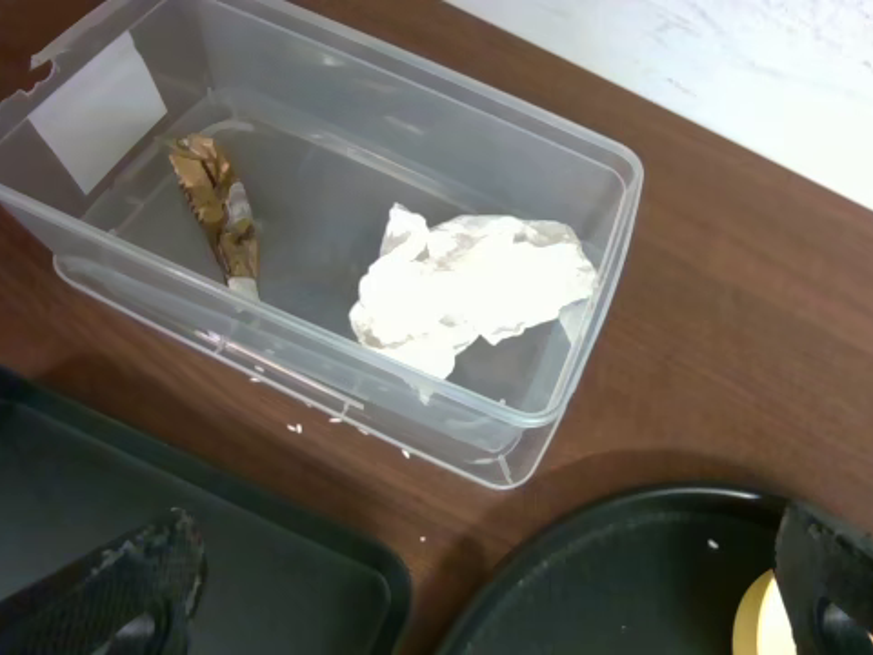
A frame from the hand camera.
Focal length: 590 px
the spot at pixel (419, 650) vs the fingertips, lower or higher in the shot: Lower.
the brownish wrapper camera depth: 381 mm.
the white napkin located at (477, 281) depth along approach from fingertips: 256 mm.
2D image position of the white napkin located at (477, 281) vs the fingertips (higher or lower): Higher.
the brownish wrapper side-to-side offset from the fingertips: Left by 184 mm.
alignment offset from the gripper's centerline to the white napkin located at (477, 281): Left by 10 mm, down by 56 mm.
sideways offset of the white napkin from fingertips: Left by 10 mm.
